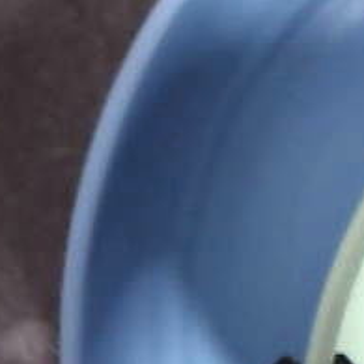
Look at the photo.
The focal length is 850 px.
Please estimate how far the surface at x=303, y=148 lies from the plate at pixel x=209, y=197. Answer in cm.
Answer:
Around 2.1 centimetres, point to point.
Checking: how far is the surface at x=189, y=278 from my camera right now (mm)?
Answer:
Somewhere near 152 millimetres.
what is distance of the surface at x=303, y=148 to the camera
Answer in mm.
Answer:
Roughly 159 millimetres from the viewpoint.
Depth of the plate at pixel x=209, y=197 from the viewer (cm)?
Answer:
15.3 centimetres from the camera.
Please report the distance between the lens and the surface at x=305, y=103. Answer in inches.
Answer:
Close to 6.3 inches.
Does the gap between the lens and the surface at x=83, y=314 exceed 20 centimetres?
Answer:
no
